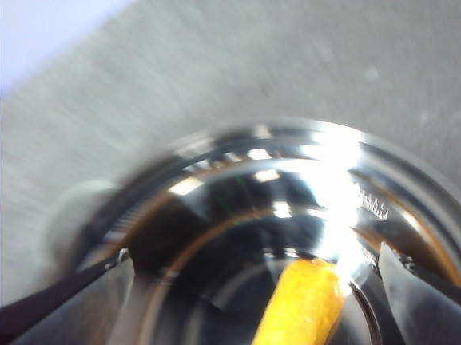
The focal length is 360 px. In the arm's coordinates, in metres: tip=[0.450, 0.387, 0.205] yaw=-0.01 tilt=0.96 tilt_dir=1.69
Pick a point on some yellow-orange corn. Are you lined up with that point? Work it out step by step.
Yellow-orange corn: at (300, 311)
Spot straight below the gripper: (285, 320)
Gap right in the picture ≈ 0.010 m
Gap up in the picture ≈ 0.004 m
Picture right, in the arm's axes = (cos(yaw), sin(yaw)) = (cos(-0.01), sin(-0.01)) = (1.000, -0.010)
Picture up, in the arm's axes = (-sin(yaw), cos(yaw)) = (0.010, 1.000)
Move = gap right · picture right + gap up · picture up = 0.010 · (1.000, -0.010) + 0.004 · (0.010, 1.000) = (0.010, 0.004) m
New position = tip + move = (0.450, 0.387) + (0.010, 0.004) = (0.460, 0.391) m
Distance to move = √(0.010² + 0.004²) = 0.011 m
Lined up (within 0.02 m)? 0.011 < 0.02, so yes
